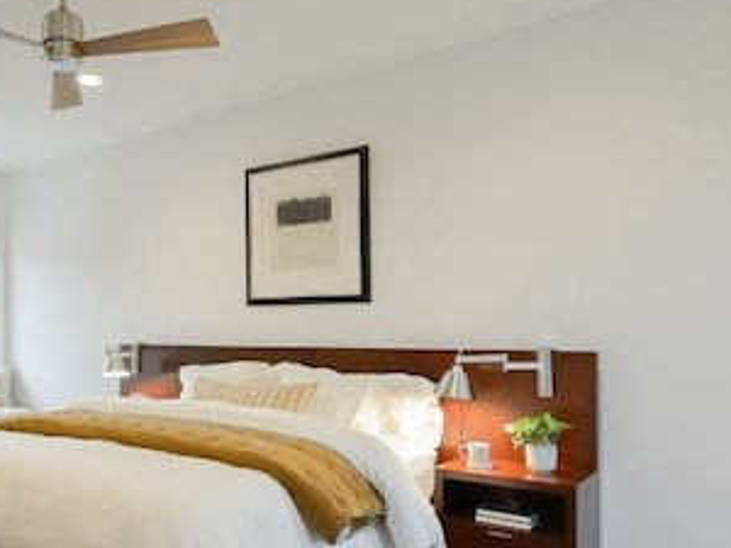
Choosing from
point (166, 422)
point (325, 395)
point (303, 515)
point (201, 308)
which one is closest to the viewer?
point (303, 515)

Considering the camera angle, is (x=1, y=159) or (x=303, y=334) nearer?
(x=303, y=334)

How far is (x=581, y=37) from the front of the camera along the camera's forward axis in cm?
378

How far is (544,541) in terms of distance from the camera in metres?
3.25

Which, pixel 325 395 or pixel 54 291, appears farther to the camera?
pixel 54 291

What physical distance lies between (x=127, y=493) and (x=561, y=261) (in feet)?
8.04

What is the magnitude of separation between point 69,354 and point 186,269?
1526 millimetres

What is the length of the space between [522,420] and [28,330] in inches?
174

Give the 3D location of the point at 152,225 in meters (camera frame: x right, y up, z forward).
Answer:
(-1.64, 0.37, 5.17)

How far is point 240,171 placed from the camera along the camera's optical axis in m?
4.77

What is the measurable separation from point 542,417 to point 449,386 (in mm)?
429

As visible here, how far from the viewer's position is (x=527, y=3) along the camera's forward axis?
364 centimetres

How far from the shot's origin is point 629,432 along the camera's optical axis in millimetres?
3571

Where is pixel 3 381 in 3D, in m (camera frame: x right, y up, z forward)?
(-3.26, -0.96, 5.74)

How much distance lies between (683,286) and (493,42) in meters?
1.53

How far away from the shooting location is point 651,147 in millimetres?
3600

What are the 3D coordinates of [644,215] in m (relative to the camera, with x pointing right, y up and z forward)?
(1.20, 0.25, 3.60)

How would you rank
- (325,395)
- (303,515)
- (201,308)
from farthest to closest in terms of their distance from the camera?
(201,308), (325,395), (303,515)

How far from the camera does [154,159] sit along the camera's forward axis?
5.18m

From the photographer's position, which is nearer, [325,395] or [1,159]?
[325,395]

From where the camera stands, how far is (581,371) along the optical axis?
3600 millimetres

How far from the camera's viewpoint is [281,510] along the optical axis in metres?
2.27

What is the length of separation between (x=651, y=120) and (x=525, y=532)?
1939 millimetres
